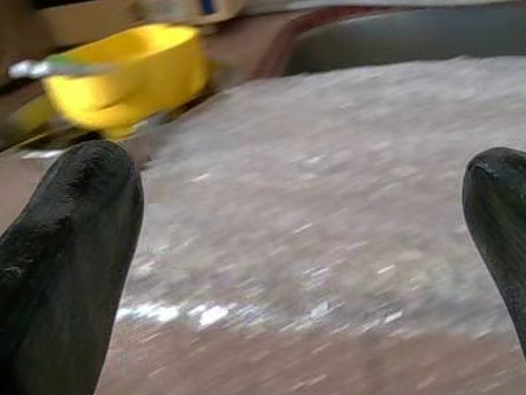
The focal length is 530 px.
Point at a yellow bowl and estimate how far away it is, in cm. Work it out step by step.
Pixel: (159, 61)
Opposite edges: (57, 107), (204, 55)
Span in pixels = sqrt((204 - 57)**2 + (107 - 55)**2) = 156 px
Physical span ~ 10.4 cm
Distance from the camera = focal length * physical span / span in pixels = 530 * 10.4 / 156 = 35.3 cm
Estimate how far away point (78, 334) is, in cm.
7.2
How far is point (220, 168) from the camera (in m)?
0.270
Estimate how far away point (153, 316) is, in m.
0.215
